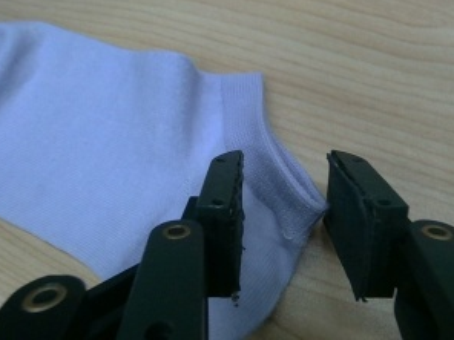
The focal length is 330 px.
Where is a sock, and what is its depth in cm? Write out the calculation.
Pixel: (85, 126)
Edge pixels: (62, 248), (168, 53)
Apparent size = sqrt((168 - 62)^2 + (248 - 53)^2) = 222 px
True size ≈ 8.4 cm
Depth = focal length * true size / apparent size = 330 * 8.4 / 222 = 12.5 cm
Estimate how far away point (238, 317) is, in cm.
8.4
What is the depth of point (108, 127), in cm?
13.0
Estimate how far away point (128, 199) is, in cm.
9.8
